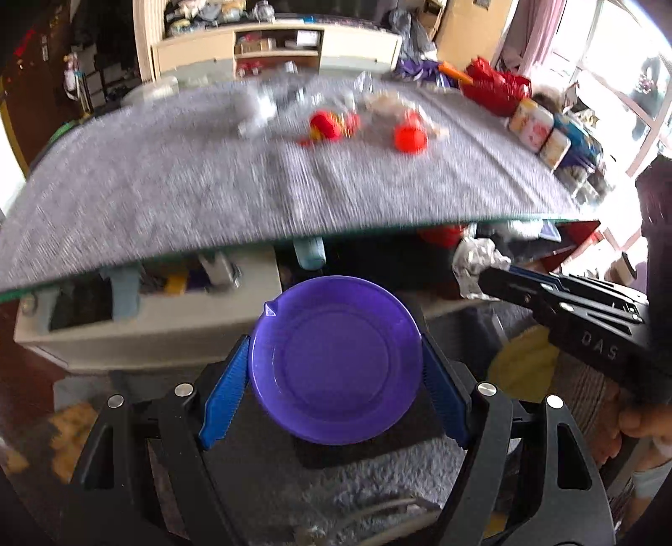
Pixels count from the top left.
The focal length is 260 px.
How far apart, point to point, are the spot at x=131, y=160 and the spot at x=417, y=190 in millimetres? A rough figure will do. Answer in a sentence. It's about 316 mm.
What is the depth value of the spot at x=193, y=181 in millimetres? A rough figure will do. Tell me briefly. Somewhere near 194 mm.
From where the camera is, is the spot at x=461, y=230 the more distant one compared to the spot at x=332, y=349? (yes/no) yes
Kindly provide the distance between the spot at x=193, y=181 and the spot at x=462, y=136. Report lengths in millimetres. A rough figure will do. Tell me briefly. Roughly 375 mm.
